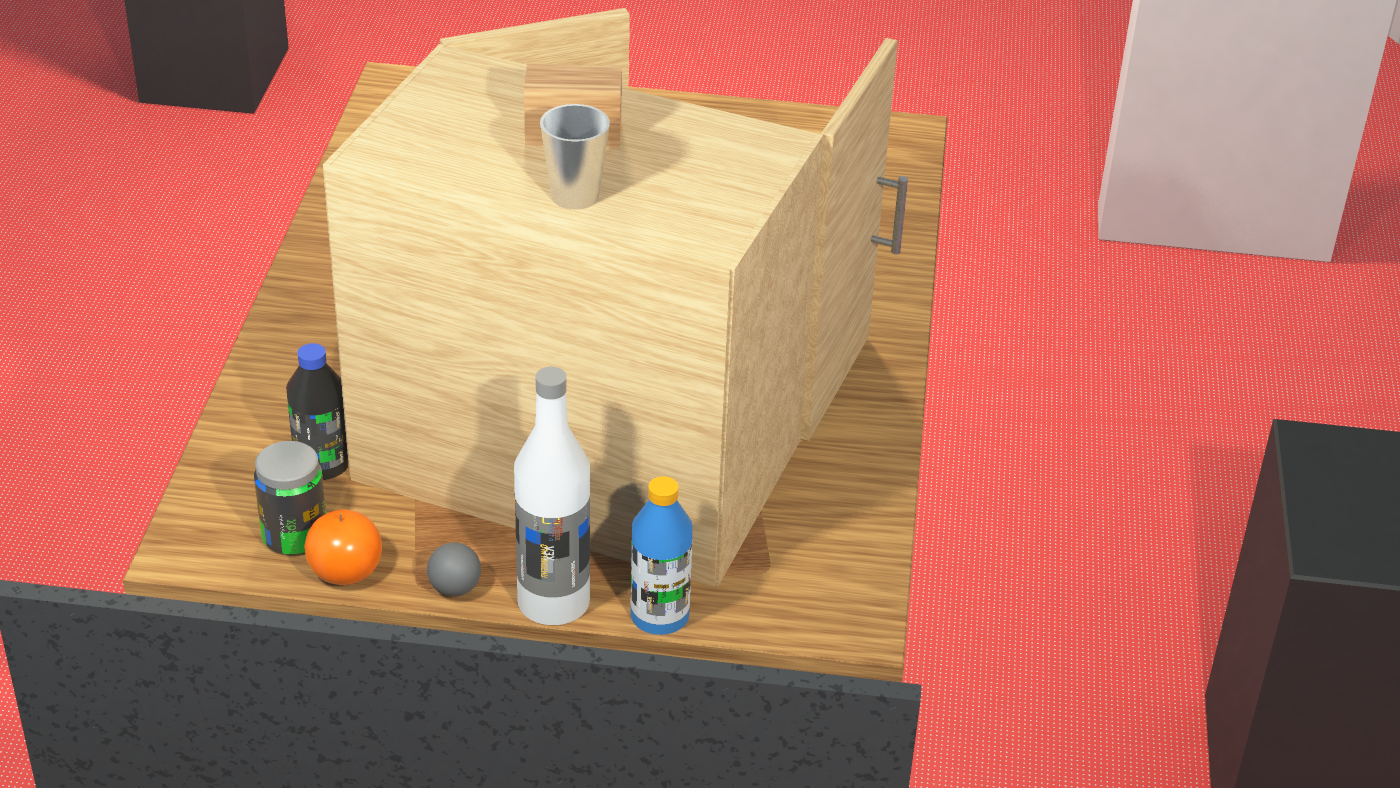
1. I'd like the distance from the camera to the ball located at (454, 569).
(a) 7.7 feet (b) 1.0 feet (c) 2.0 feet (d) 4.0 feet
(a) 7.7 feet
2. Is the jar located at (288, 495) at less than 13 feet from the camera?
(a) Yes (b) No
(a) Yes
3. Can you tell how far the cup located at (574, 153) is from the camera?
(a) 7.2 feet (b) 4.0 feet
(a) 7.2 feet
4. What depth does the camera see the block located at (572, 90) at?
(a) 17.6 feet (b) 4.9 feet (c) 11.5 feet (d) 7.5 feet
(d) 7.5 feet
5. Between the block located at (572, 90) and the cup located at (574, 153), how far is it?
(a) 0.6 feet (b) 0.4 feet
(b) 0.4 feet
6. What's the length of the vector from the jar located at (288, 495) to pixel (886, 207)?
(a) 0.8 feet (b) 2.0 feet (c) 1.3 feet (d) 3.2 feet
(d) 3.2 feet
